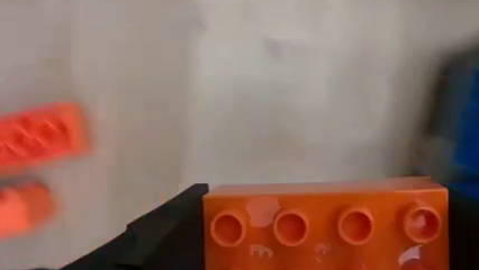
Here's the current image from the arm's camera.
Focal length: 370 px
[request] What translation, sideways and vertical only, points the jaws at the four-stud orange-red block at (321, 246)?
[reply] Left: 3 millimeters and down: 3 millimeters
